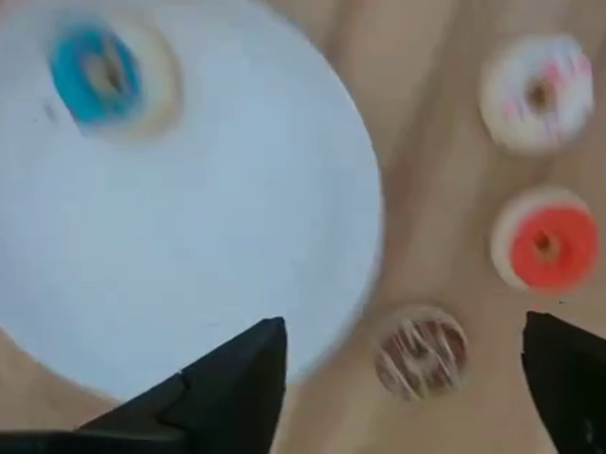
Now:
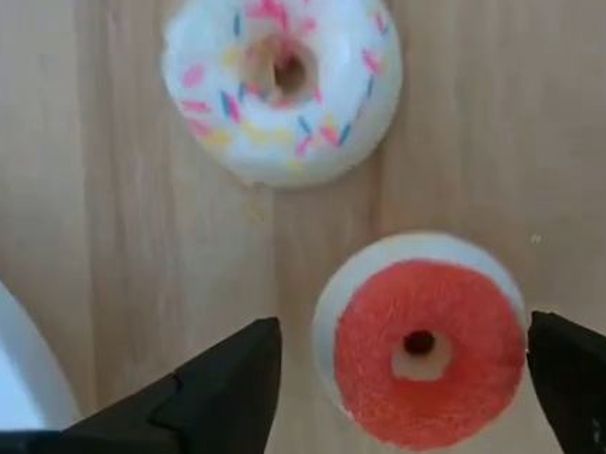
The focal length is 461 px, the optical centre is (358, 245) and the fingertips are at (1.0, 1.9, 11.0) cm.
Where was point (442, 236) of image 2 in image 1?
[573, 193]
